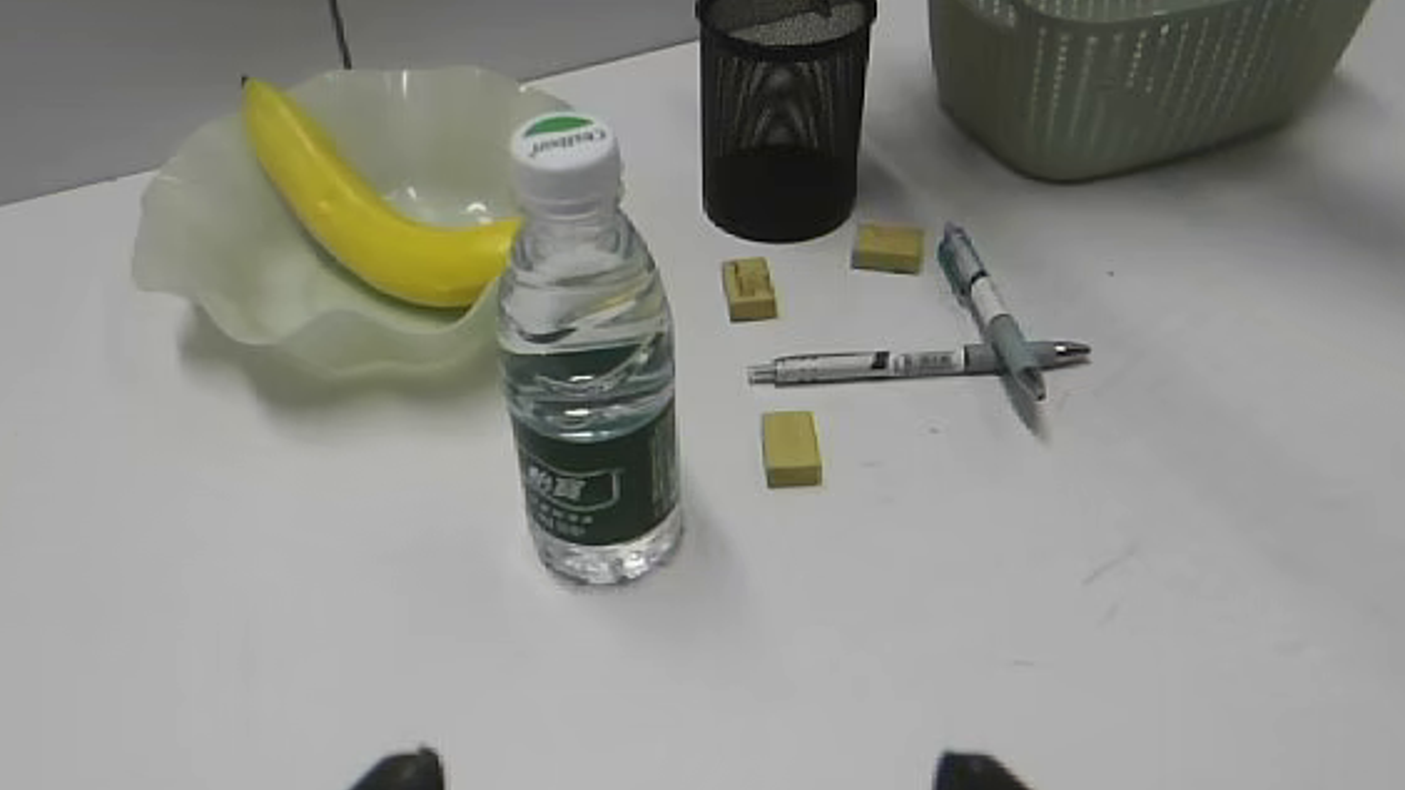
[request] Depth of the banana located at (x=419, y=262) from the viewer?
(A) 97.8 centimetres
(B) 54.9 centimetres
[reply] (B) 54.9 centimetres
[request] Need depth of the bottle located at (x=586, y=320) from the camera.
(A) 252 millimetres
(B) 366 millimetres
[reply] (B) 366 millimetres
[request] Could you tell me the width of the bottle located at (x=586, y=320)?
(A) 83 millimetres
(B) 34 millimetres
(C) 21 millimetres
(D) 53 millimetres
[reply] (D) 53 millimetres
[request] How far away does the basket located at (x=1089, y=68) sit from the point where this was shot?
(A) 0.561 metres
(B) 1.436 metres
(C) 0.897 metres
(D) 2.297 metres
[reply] (A) 0.561 metres
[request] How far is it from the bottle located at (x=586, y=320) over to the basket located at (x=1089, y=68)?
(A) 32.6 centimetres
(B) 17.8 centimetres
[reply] (A) 32.6 centimetres
